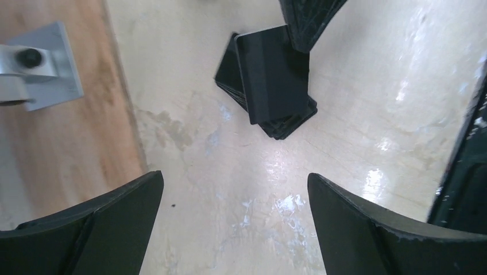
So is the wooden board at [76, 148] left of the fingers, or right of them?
left
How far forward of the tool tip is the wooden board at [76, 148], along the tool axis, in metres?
0.141
